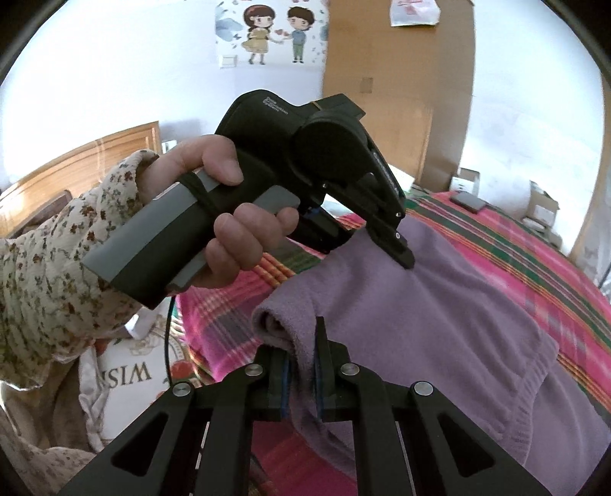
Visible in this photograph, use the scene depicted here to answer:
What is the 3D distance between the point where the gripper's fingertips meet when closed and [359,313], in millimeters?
39

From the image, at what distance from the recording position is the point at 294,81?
1179mm

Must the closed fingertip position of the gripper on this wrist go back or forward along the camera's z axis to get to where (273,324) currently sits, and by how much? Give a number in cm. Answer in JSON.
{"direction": "back", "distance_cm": 3.2}

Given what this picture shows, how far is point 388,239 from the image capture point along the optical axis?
0.176m

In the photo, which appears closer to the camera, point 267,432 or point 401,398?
point 401,398

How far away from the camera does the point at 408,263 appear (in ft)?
0.586

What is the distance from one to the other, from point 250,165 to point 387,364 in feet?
0.450

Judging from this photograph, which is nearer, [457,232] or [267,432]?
[267,432]

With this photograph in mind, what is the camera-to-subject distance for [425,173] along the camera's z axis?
102.6 centimetres

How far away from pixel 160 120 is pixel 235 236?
1.345 meters

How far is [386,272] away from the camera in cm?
17.1

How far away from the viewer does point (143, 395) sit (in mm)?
358

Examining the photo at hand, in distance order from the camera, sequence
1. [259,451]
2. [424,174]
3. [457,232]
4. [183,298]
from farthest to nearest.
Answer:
1. [424,174]
2. [457,232]
3. [183,298]
4. [259,451]

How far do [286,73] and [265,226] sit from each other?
1549mm

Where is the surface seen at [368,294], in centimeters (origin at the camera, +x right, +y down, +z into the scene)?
(4.4, 2.2, 15.6)

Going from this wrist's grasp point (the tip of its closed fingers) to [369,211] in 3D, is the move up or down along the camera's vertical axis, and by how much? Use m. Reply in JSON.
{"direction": "up", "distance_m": 0.070}

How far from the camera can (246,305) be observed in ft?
0.670

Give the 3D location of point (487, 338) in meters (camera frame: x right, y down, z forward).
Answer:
(0.135, 0.057, 0.128)

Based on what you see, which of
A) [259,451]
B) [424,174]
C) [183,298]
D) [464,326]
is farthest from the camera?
[424,174]

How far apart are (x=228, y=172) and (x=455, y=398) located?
7.23 inches

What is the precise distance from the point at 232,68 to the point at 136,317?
132.6 centimetres

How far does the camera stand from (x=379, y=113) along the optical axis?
104.1 centimetres

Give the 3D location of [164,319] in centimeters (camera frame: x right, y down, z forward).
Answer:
(-36.9, 15.2, 52.8)

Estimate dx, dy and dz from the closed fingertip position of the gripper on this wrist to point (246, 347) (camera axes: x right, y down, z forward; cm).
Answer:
(-4.6, 2.9, 4.2)

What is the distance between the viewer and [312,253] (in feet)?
0.893

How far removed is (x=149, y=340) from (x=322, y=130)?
599mm

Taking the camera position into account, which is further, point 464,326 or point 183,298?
point 183,298
